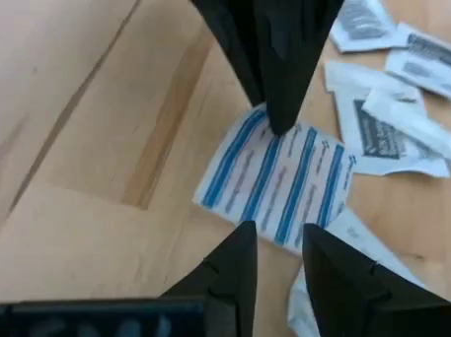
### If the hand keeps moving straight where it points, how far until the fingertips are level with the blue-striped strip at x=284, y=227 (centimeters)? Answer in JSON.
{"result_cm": 2.1}

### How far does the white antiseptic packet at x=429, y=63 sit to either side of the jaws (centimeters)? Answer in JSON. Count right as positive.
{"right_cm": 10.1}

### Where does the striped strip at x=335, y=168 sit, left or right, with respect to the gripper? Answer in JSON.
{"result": "right"}

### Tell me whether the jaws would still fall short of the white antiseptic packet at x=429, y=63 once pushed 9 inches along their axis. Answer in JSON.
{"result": false}

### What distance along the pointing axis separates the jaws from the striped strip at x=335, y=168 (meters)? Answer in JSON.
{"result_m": 0.047}

